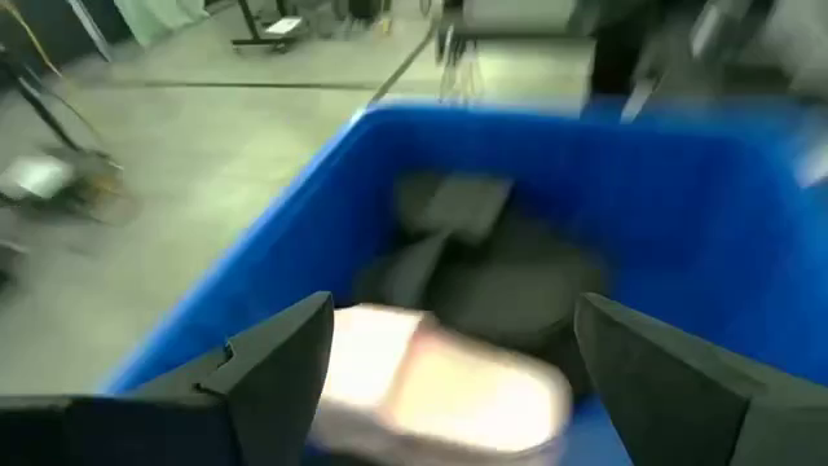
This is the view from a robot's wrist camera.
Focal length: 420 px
Up-down offset from the TCP line to the pink slide at <440, 387>, per the wrist camera in cm?

20.0 down

What distance separates the pink slide at <440, 387> from the camera in cm? Digits only.

37.6

